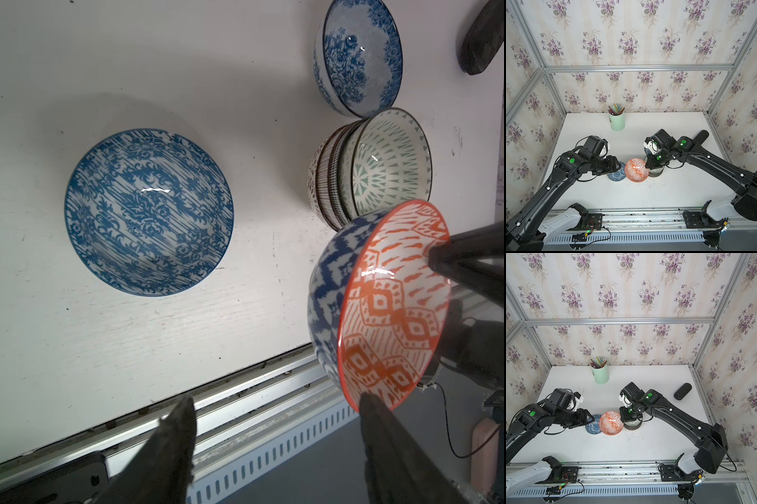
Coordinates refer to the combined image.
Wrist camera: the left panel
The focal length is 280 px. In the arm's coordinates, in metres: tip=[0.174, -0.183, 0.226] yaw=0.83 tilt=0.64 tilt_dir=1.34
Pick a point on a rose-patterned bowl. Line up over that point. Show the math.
Rose-patterned bowl: at (362, 57)
Going straight down, the gripper lands at: (173, 285)
Gap right in the image ~ 0.241 m
Gap up in the image ~ 0.221 m
Image right, in the arm's axes = (cos(yaw), sin(yaw)) = (cos(0.83), sin(0.83)) = (0.675, 0.738)
Image up, in the arm's axes = (-sin(yaw), cos(yaw)) = (-0.738, 0.675)
Move = gap right * image right + gap up * image up = 0.241 * (0.675, 0.738) + 0.221 * (-0.738, 0.675) = (0.000, 0.327) m
New position = tip + move = (0.174, -0.183) + (0.000, 0.327) = (0.174, 0.144) m
Length of the move = sqrt(0.000**2 + 0.327**2) = 0.327 m
Lined up to begin with (within 0.02 m)? 0.327 >= 0.02, so no
